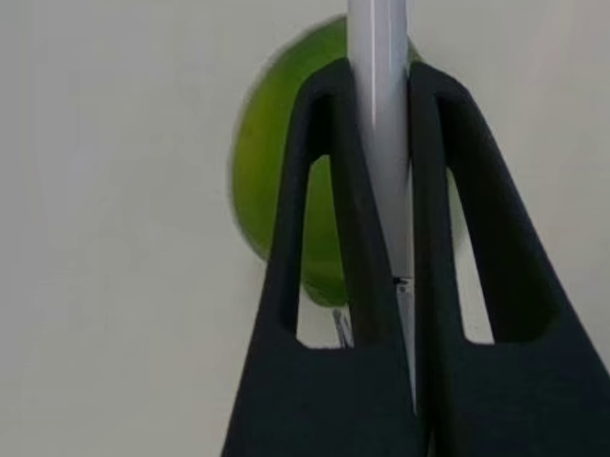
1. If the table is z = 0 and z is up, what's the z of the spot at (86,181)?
0.0 cm
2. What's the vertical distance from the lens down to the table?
26.5 cm
